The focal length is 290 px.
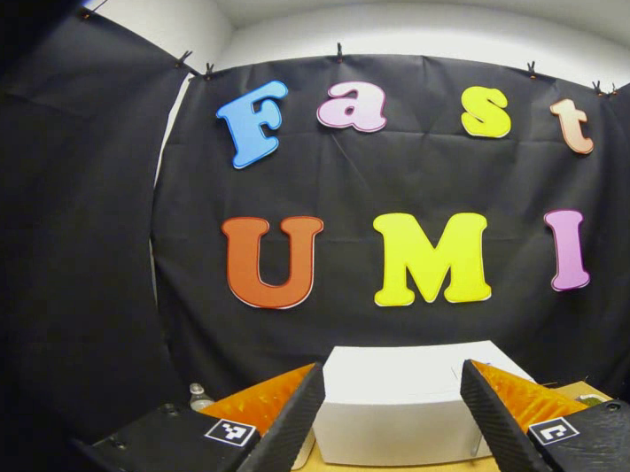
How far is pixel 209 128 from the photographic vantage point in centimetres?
88.5

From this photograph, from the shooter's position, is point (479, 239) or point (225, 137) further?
point (225, 137)

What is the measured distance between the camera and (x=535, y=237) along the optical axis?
0.65 m

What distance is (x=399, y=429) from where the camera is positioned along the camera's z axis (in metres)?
0.34

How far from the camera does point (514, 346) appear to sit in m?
0.62

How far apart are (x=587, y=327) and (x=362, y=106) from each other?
1.12m

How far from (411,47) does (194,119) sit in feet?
2.79

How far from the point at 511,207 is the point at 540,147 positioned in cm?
28.0

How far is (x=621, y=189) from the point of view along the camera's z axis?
516mm

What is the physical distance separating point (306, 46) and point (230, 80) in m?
0.32

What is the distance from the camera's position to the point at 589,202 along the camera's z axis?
1.902 feet

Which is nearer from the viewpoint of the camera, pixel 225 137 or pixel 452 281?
pixel 452 281

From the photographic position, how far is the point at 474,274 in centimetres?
69.1

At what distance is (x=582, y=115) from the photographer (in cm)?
60.9

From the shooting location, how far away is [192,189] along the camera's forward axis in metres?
0.83

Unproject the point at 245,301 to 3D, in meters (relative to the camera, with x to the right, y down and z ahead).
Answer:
(-0.203, 0.204, 0.770)

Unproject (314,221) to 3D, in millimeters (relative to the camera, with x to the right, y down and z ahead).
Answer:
(-3, -44, 786)

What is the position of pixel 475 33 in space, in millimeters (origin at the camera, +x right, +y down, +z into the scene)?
(581, -1014, 767)

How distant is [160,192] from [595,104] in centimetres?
163.5

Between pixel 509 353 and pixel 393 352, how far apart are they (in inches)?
16.17

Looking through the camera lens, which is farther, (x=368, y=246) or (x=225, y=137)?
(x=225, y=137)
